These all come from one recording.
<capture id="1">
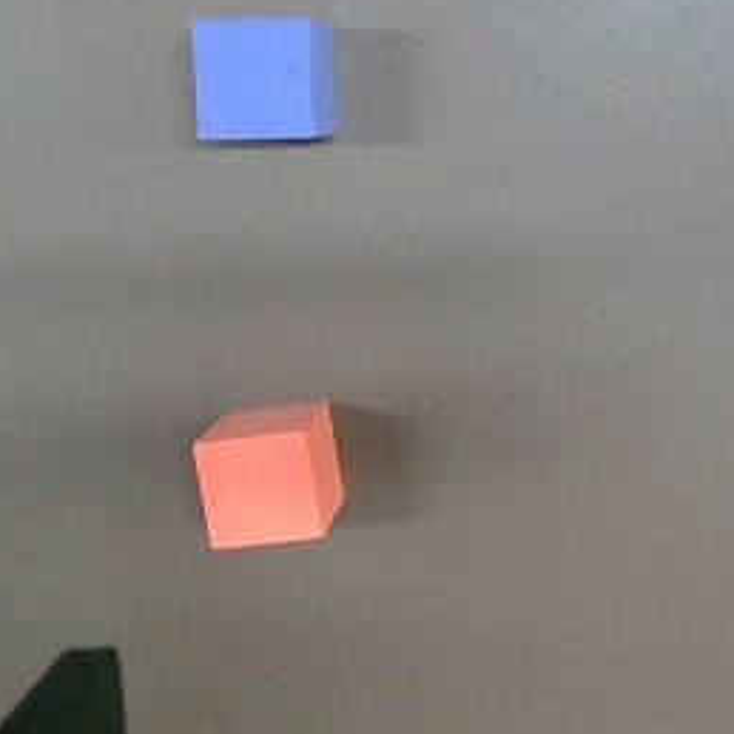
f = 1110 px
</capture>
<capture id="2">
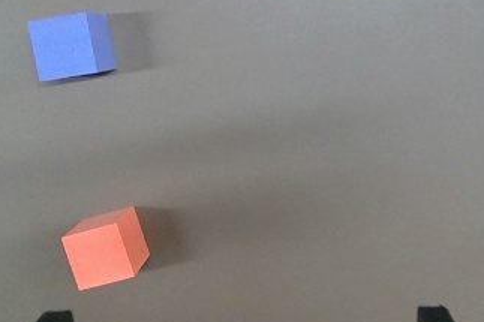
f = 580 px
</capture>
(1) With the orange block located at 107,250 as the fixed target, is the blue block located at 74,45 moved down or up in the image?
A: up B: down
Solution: B
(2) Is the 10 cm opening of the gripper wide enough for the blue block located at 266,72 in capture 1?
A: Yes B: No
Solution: A
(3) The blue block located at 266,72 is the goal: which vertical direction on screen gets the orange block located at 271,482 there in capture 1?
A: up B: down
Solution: A
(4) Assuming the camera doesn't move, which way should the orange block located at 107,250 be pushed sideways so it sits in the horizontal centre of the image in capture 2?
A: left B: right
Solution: B
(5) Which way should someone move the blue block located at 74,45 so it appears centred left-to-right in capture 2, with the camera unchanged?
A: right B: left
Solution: A
